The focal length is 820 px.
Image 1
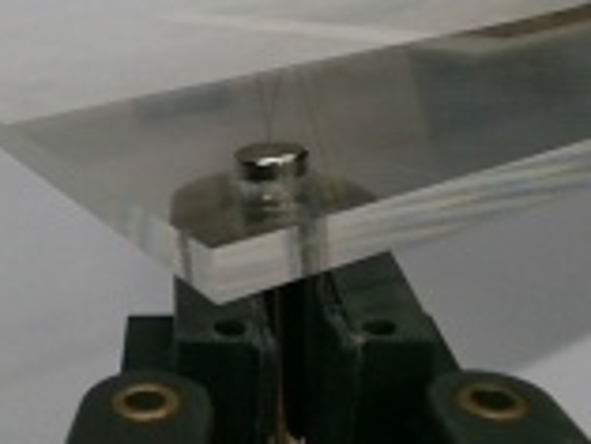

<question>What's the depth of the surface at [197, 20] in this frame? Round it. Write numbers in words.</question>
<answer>Twelve inches.</answer>
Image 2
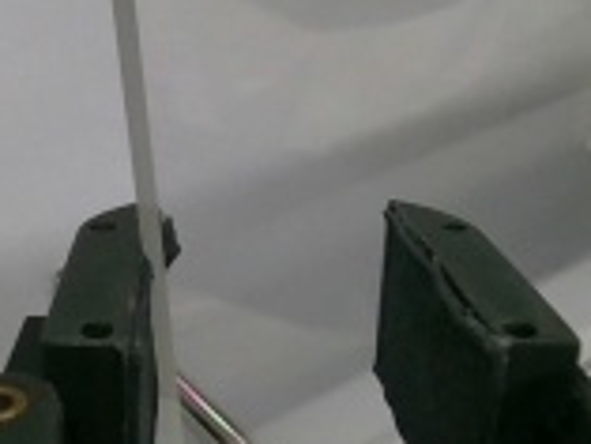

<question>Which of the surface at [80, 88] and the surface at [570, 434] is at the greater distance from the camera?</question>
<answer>The surface at [80, 88].</answer>
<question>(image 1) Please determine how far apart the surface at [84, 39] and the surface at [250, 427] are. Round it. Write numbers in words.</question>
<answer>Nine inches.</answer>
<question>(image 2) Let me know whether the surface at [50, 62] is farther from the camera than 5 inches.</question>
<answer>Yep.</answer>
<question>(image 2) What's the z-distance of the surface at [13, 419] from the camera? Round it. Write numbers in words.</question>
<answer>Three inches.</answer>
